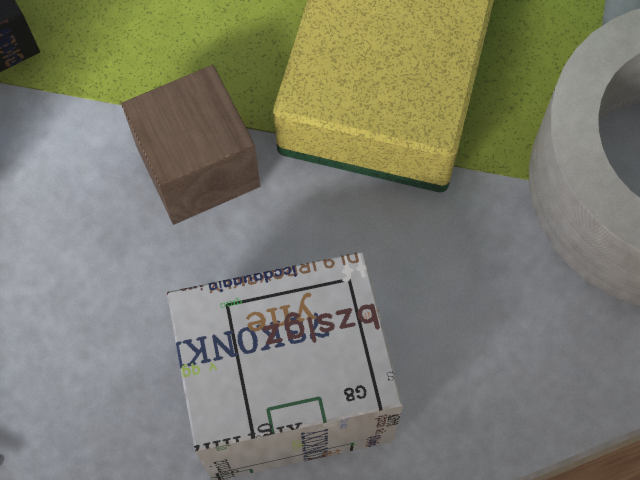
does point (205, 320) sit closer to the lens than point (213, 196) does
Yep.

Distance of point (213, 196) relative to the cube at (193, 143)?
1.2 inches.

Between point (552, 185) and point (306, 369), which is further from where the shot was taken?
Point (552, 185).

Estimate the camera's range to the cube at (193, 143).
16.3 inches.

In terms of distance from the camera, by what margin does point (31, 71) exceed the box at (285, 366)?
4.3 inches.

